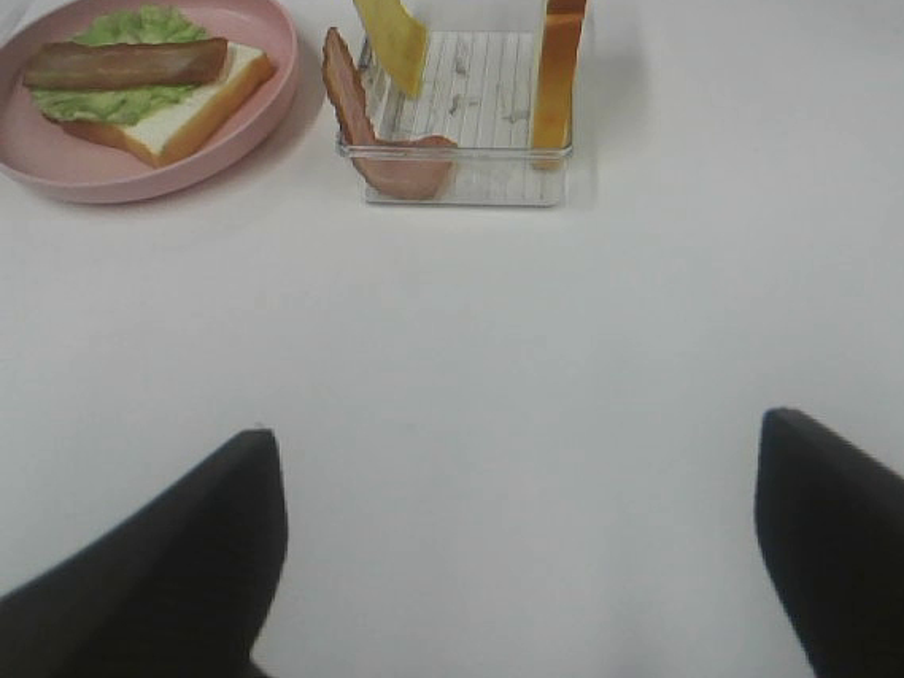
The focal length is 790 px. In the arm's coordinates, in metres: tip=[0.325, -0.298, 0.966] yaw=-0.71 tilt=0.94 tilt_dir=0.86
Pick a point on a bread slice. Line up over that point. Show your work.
Bread slice: pixel (170, 134)
Going straight down, the gripper lands at: (490, 669)
Offset right in the image: about -0.192 m
Offset up in the image: about 0.290 m
Image right, in the arm's axes = (cos(yaw), sin(yaw)) = (cos(-0.71), sin(-0.71)) = (0.758, -0.652)
Image up, in the arm's axes = (-sin(yaw), cos(yaw)) = (0.652, 0.758)
Move = offset right * image right + offset up * image up = -0.192 * (0.758, -0.652) + 0.290 * (0.652, 0.758) = (0.044, 0.345) m
New position = tip + move = (0.325, -0.298) + (0.044, 0.345) = (0.369, 0.047) m
Distance to move = sqrt(0.044^2 + 0.345^2) = 0.348 m
Lined up before the move (within 0.02 m)? 0.348 >= 0.02, so no
